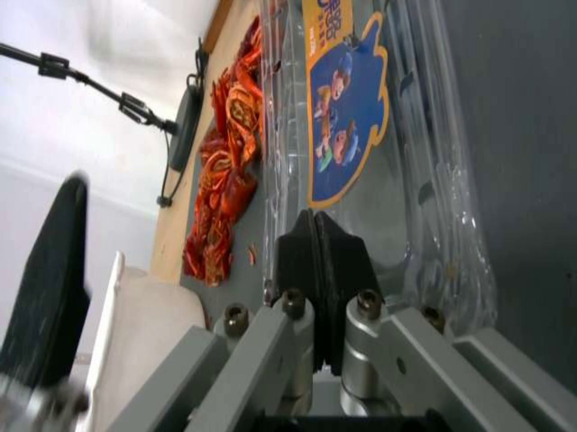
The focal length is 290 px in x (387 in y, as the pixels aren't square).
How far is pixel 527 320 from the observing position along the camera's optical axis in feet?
0.278

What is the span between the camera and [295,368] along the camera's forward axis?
89 millimetres

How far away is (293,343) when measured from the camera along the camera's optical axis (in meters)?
0.087

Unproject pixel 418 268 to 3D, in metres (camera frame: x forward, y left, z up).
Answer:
(0.118, -0.052, -0.016)

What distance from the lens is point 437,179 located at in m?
0.117

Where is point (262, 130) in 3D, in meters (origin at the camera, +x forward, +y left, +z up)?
(0.252, 0.023, 0.056)

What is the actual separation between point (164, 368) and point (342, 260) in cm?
6.4

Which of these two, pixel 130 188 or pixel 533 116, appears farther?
pixel 130 188

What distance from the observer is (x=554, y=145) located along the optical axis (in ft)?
0.286

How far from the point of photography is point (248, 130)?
10.86 inches

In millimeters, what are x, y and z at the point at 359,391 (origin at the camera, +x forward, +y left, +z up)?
(93, -22, -42)

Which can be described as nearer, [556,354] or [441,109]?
[556,354]

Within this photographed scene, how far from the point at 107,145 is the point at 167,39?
0.384 m

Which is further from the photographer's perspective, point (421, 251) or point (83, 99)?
point (83, 99)

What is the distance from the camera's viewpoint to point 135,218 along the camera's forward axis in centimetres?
111.6

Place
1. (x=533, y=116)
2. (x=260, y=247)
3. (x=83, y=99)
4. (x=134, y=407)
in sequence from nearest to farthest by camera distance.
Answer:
(x=134, y=407) → (x=533, y=116) → (x=260, y=247) → (x=83, y=99)

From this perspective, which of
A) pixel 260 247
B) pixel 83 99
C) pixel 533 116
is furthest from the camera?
pixel 83 99

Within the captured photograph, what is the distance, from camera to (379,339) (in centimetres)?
8.4

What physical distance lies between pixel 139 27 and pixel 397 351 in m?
0.722

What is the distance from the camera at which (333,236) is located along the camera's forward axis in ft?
0.395

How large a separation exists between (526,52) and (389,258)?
7.4 centimetres

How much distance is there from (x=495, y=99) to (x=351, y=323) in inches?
3.17

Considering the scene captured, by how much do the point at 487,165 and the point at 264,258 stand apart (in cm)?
15.9
